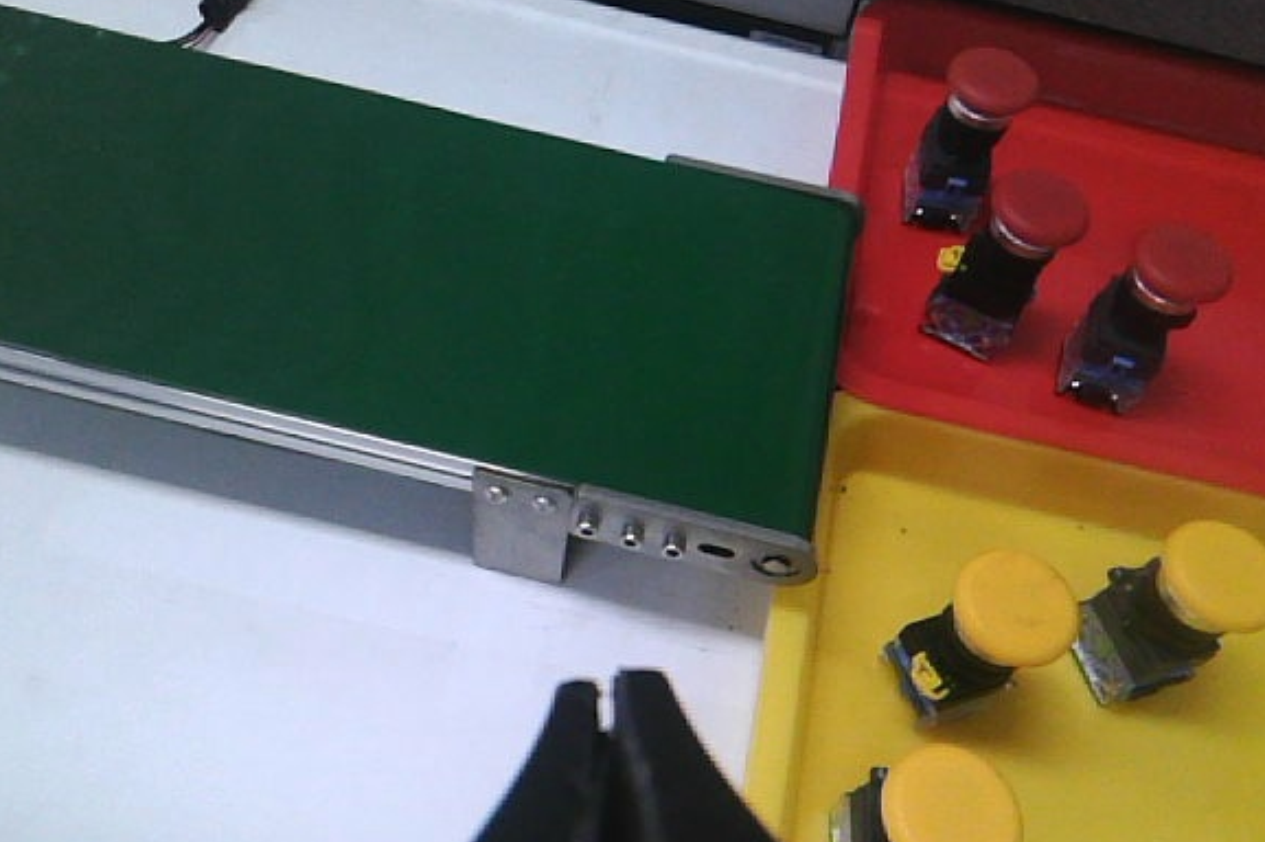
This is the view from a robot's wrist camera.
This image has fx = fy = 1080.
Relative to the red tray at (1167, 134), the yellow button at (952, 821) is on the left in the image.
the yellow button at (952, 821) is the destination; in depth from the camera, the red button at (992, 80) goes closer
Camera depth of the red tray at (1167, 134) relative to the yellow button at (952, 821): farther.
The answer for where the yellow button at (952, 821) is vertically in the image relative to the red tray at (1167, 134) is down.
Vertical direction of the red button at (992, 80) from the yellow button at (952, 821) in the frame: up
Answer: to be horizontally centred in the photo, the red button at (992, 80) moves left.
